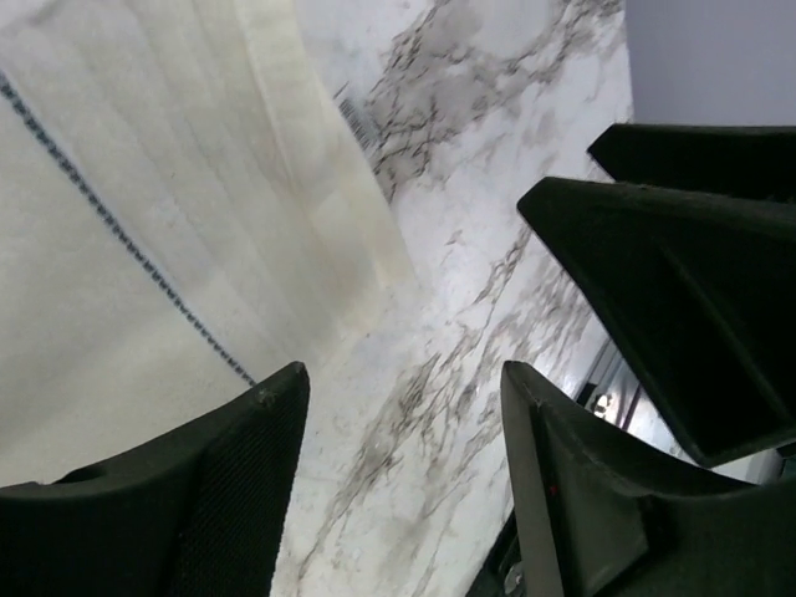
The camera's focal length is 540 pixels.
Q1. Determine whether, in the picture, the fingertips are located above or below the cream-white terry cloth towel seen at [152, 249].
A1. below

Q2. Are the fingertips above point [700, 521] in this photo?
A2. yep

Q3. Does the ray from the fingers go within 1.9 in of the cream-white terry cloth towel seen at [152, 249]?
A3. nope

